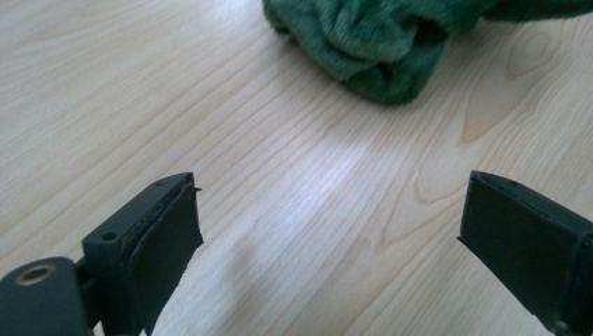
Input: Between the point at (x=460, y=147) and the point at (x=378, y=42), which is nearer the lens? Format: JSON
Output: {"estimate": "point at (x=378, y=42)"}
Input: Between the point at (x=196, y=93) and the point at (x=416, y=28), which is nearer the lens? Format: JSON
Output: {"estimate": "point at (x=416, y=28)"}
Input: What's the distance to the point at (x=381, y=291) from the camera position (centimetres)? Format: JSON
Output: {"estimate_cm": 12.7}
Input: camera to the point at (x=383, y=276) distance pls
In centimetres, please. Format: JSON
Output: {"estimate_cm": 12.9}
